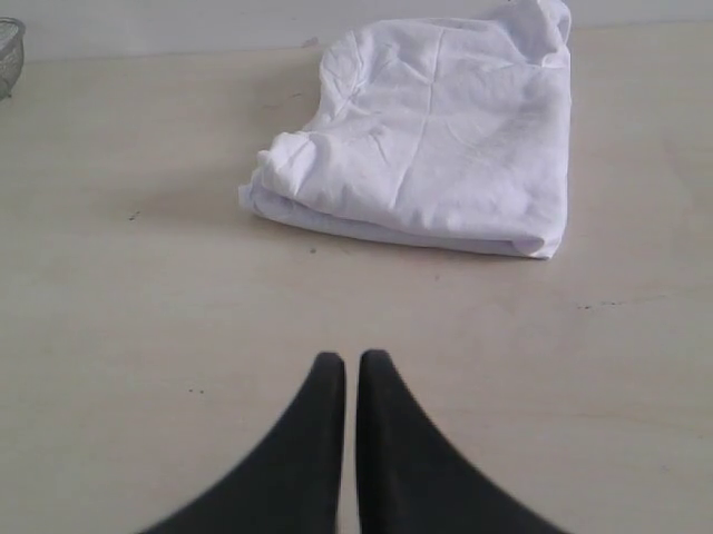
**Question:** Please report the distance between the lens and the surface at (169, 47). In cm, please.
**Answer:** Approx. 69.7 centimeters

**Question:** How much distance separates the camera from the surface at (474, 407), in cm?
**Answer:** Approx. 28.0 centimeters

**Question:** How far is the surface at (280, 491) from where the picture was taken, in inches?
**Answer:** Approx. 2.6 inches

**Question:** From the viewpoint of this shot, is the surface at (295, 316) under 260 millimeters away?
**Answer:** No

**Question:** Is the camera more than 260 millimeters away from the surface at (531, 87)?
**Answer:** Yes

